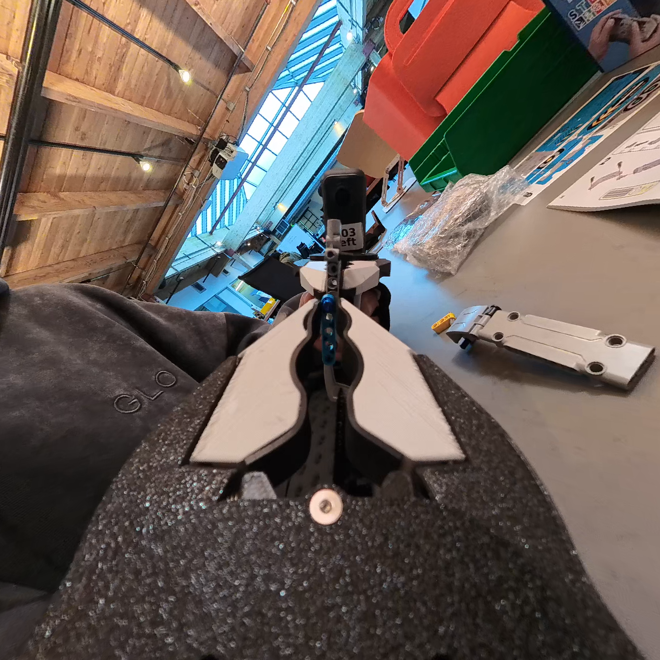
Input: what is distance of the surface at (132, 205) to the camera
I need it in centimetres.
Output: 397.4
Input: So which is further, the surface at (162, 416) or the surface at (90, 20)?
Output: surface at (90, 20)
Input: How far away does the surface at (202, 40) sit from the point where this was shot? I need it in centimetres.
Output: 348.5
Input: Let me check the distance from the surface at (628, 344) to the surface at (162, 416). I need it in centimetres.
Output: 35.6
Input: What's the camera depth reading for the surface at (354, 560)? I need it in centimetres.
Output: 4.5
